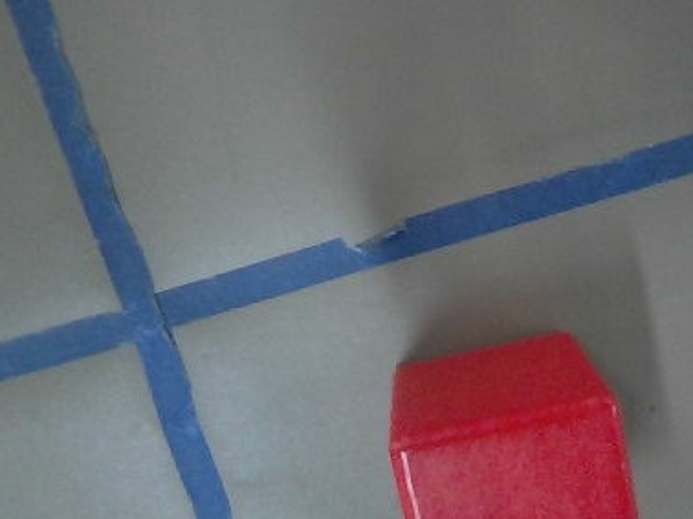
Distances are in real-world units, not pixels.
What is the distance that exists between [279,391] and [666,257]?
0.106m

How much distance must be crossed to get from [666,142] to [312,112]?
0.088 metres

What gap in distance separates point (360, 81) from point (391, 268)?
0.047 metres

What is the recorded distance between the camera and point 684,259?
212mm

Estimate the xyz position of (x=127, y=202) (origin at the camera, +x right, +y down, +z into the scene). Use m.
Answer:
(-0.054, -0.014, 0.218)

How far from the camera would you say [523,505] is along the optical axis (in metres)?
0.175

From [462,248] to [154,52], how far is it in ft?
0.289

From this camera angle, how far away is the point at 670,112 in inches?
8.05

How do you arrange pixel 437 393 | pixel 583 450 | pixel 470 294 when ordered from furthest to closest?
pixel 470 294 → pixel 437 393 → pixel 583 450

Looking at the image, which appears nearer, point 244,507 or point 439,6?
point 439,6

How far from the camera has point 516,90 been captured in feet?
0.676

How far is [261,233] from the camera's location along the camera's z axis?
0.713 ft

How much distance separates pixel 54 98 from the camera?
214 mm

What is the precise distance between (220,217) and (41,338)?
5.6cm

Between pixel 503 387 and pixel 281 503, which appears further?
pixel 281 503

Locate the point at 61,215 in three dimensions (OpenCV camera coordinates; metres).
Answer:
(-0.070, -0.011, 0.219)

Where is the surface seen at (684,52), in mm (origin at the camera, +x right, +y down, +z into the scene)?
(82, -51, 201)

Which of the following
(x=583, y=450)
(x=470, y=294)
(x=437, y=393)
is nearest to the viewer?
(x=583, y=450)

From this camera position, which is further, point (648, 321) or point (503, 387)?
point (648, 321)

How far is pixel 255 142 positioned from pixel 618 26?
0.093m

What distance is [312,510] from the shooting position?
0.232 m

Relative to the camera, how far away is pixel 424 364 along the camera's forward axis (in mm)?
220

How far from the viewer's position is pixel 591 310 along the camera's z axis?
8.51 inches
